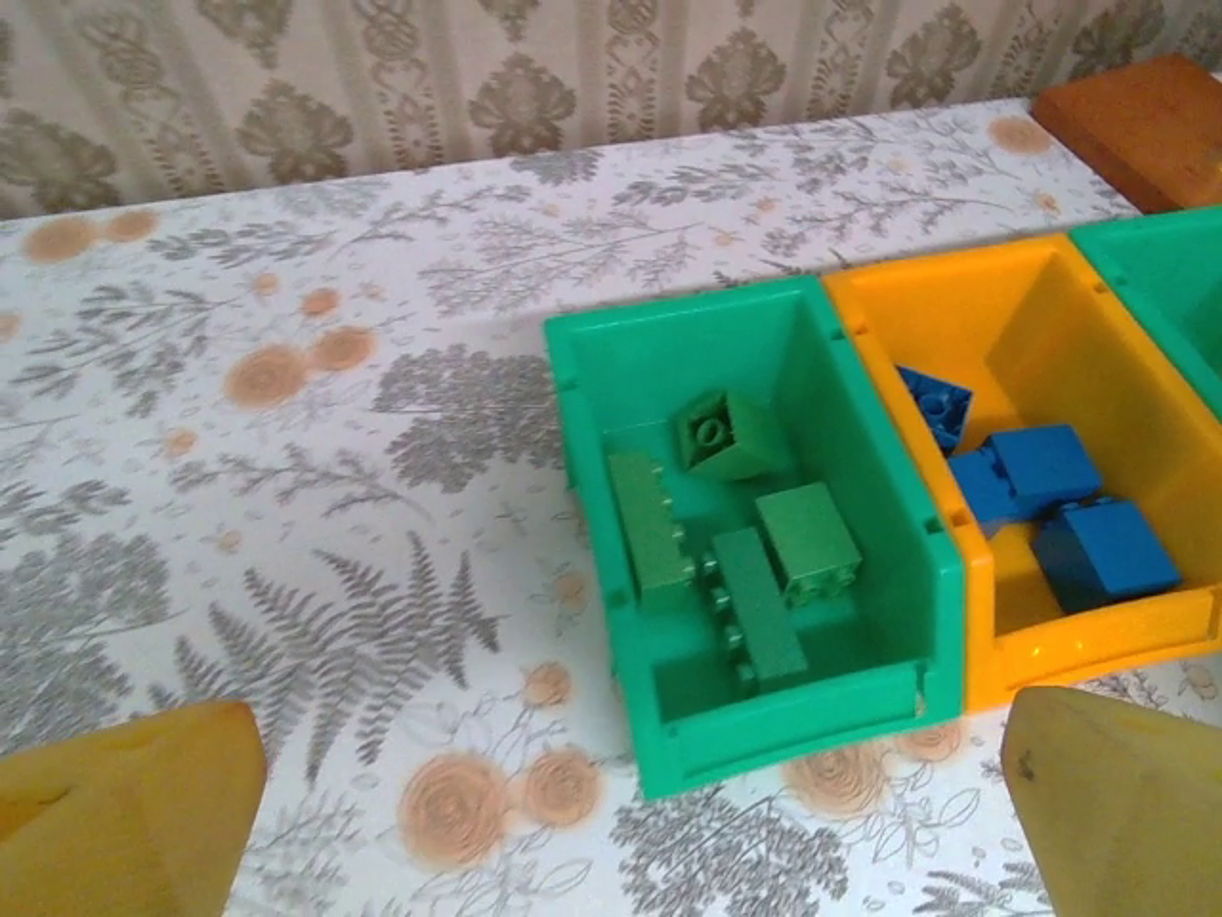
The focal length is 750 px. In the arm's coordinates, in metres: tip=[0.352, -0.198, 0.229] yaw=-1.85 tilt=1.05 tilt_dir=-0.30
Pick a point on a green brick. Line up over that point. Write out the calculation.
Green brick: at (663, 572)
Spot straight below the gripper: (613, 883)
Gap right in the image ≈ 0.020 m
Gap up in the image ≈ 0.105 m
Image right, in the arm's axes = (cos(yaw), sin(yaw)) = (cos(-1.85), sin(-1.85)) = (-0.276, -0.961)
Image up, in the arm's axes = (-sin(yaw), cos(yaw)) = (0.961, -0.276)
Move = gap right · image right + gap up · image up = 0.020 · (-0.276, -0.961) + 0.105 · (0.961, -0.276) = (0.095, -0.048) m
New position = tip + move = (0.352, -0.198) + (0.095, -0.048) = (0.447, -0.246) m
Distance to move = √(0.095² + (-0.048)²) = 0.106 m
Lined up before moving (within 0.02 m)? 0.106 ≥ 0.02, so no
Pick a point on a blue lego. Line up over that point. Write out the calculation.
Blue lego: at (1100, 554)
Spot straight below the gripper: (613, 883)
Gap right in the image ≈ 0.196 m
Gap up in the image ≈ 0.109 m
Image right, in the arm's axes = (cos(yaw), sin(yaw)) = (cos(-1.85), sin(-1.85)) = (-0.276, -0.961)
Image up, in the arm's axes = (-sin(yaw), cos(yaw)) = (0.961, -0.276)
Move = gap right · image right + gap up · image up = 0.196 · (-0.276, -0.961) + 0.109 · (0.961, -0.276) = (0.051, -0.218) m
New position = tip + move = (0.352, -0.198) + (0.051, -0.218) = (0.403, -0.416) m
Distance to move = √(0.051² + (-0.218)²) = 0.224 m
Lined up before moving (within 0.02 m)? 0.224 ≥ 0.02, so no
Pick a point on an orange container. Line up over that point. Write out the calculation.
Orange container: at (1016, 323)
Spot straight below the gripper: (613, 883)
Gap right in the image ≈ 0.199 m
Gap up in the image ≈ 0.233 m
Image right, in the arm's axes = (cos(yaw), sin(yaw)) = (cos(-1.85), sin(-1.85)) = (-0.276, -0.961)
Image up, in the arm's axes = (-sin(yaw), cos(yaw)) = (0.961, -0.276)
Move = gap right · image right + gap up · image up = 0.199 · (-0.276, -0.961) + 0.233 · (0.961, -0.276) = (0.169, -0.256) m
New position = tip + move = (0.352, -0.198) + (0.169, -0.256) = (0.521, -0.454) m
Distance to move = √(0.169² + (-0.256)²) = 0.307 m
Lined up before moving (within 0.02 m)? 0.307 ≥ 0.02, so no
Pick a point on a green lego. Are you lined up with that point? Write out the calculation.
Green lego: at (816, 554)
Spot straight below the gripper: (613, 883)
Gap right in the image ≈ 0.081 m
Gap up in the image ≈ 0.112 m
Image right, in the arm's axes = (cos(yaw), sin(yaw)) = (cos(-1.85), sin(-1.85)) = (-0.276, -0.961)
Image up, in the arm's axes = (-sin(yaw), cos(yaw)) = (0.961, -0.276)
Move = gap right · image right + gap up · image up = 0.081 · (-0.276, -0.961) + 0.112 · (0.961, -0.276) = (0.085, -0.109) m
New position = tip + move = (0.352, -0.198) + (0.085, -0.109) = (0.437, -0.307) m
Distance to move = √(0.085² + (-0.109)²) = 0.138 m
Lined up (within 0.02 m)? 0.138 ≥ 0.02, so no
